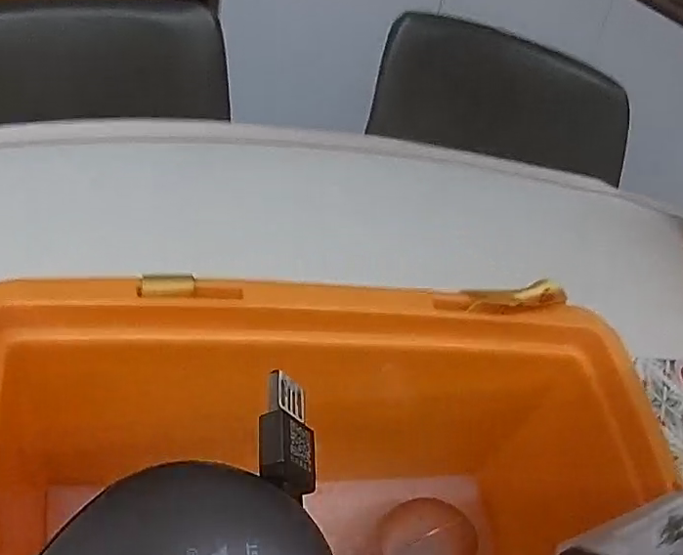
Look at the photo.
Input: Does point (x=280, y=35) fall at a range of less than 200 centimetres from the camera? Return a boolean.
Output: true
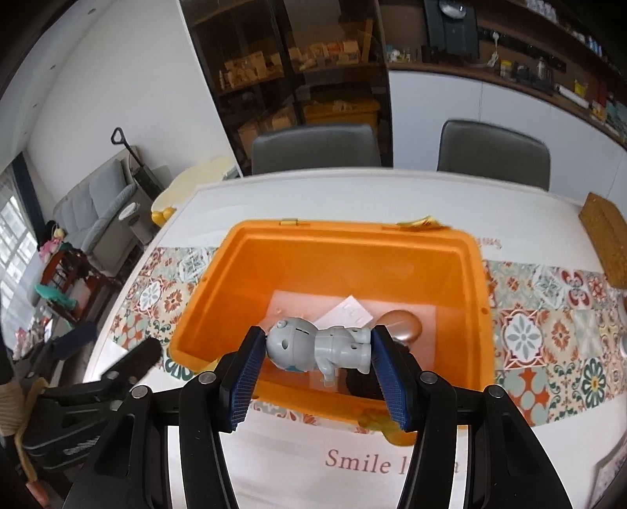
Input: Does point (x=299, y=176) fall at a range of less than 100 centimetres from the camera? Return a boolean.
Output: true
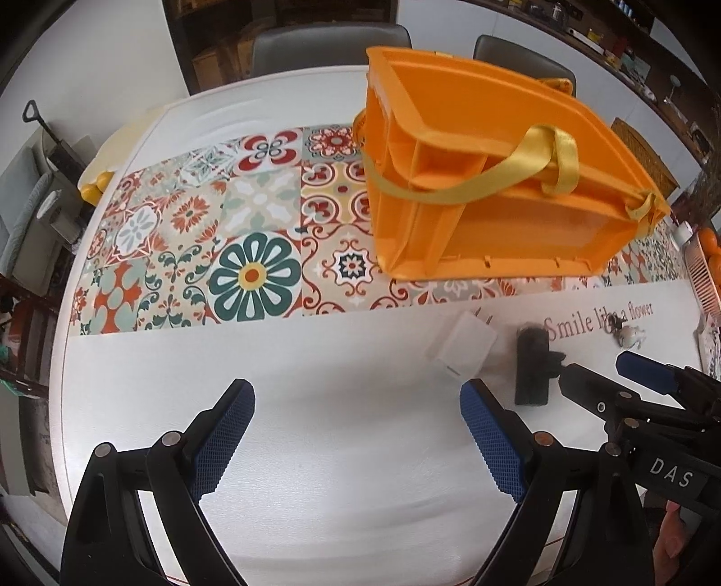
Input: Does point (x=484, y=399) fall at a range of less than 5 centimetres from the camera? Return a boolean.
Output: false
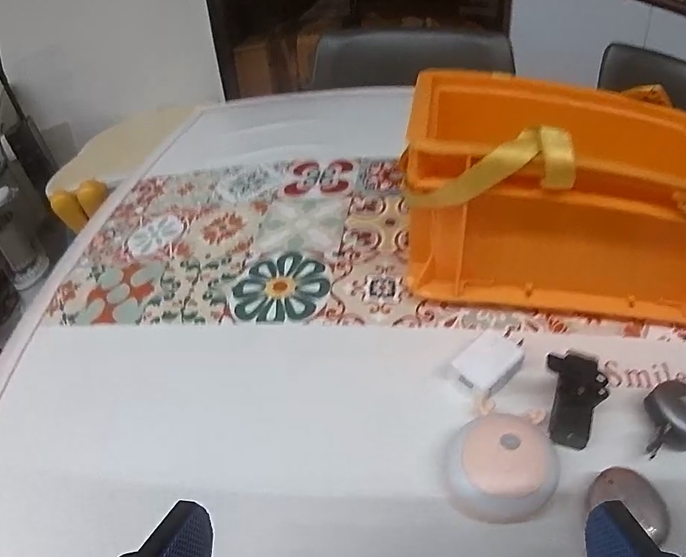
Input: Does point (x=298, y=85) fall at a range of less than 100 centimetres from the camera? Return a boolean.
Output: false
